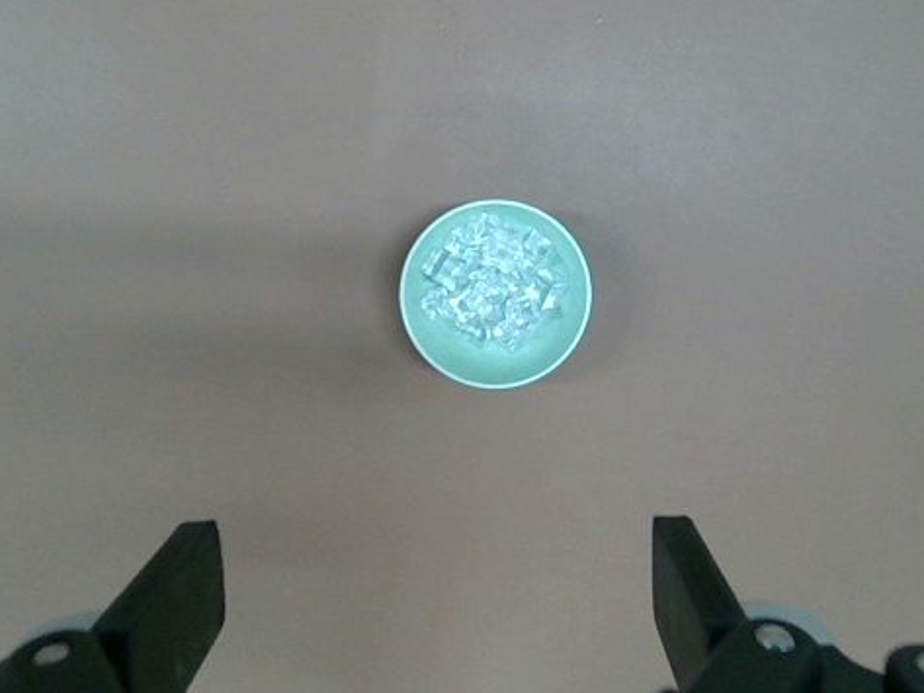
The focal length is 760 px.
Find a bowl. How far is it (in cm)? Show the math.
Location: (503, 369)
Edge pixels: (399, 294), (590, 294)
Span in the image = 590 − 399 = 191 px
Real span ≈ 14.2 cm
Depth = focal length × real span ÷ span in the image = 760 × 14.2 ÷ 191 = 56.5 cm
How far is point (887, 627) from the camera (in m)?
0.619
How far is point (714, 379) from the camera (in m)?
0.594
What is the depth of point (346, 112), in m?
0.570
